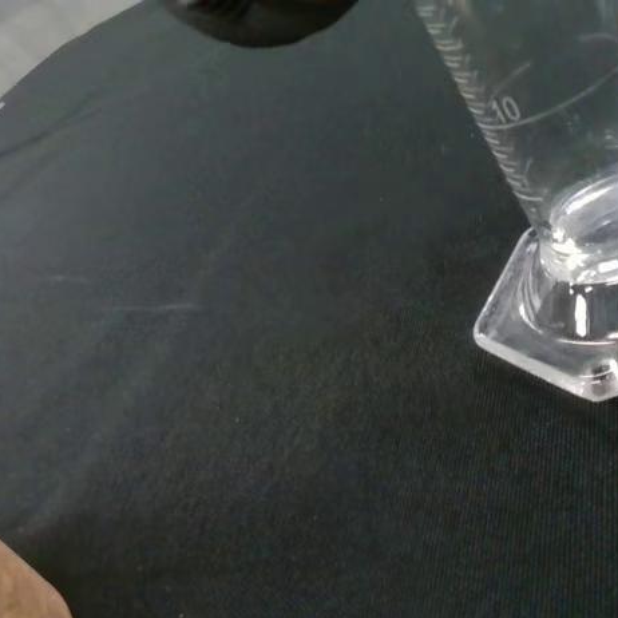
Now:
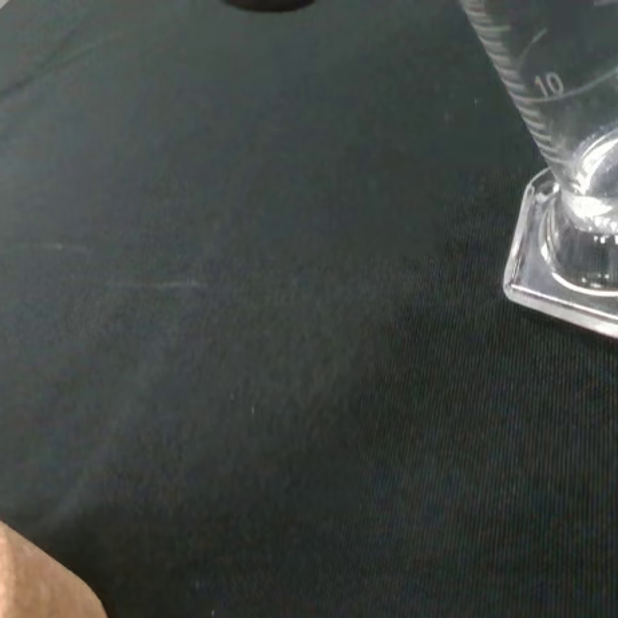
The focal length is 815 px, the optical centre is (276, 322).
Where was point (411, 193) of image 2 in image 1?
[405, 217]
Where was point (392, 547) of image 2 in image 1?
[369, 544]
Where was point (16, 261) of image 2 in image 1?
[17, 292]
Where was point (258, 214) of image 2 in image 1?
[256, 242]
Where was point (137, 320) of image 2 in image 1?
[129, 341]
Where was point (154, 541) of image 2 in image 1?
[128, 546]
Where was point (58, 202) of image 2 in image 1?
[63, 239]
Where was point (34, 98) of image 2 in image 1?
[49, 150]
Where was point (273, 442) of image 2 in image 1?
[255, 448]
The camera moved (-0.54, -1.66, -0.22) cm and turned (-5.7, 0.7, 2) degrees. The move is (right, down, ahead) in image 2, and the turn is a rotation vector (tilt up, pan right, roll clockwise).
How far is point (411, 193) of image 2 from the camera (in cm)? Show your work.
Same point in image 1: (405, 217)
Lens distortion: small
With the camera's turn undone = (405, 217) rotated by (5.7, -0.7, -2) degrees = (392, 129)
Disparity in y = 129 − 193 = -64 px
Pixels from centre = 129 − 322 = -193 px
Depth = (focal length × move down − pixels from centre × move ahead) / disparity = (815 × (-1.66) − (-193) × (-0.22)) / (-64) = (-1352.9 − 42.46) / (-64) = -1395.36 / (-64) = 21.8 cm
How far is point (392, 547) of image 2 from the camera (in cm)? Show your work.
Same point in image 1: (369, 544)
Lens distortion: small
With the camera's turn undone = (369, 544) rotated by (5.7, -0.7, -2) degrees = (363, 456)
Disparity in y = 456 − 547 = -91 px
Pixels from centre = 456 − 322 = 134 px
Depth = (focal length × move down − pixels from centre × move ahead) / disparity = (815 × (-1.66) − 134 × (-0.22)) / (-91) = (-1352.9 − (-29.48)) / (-91) = -1323.42 / (-91) = 14.5 cm
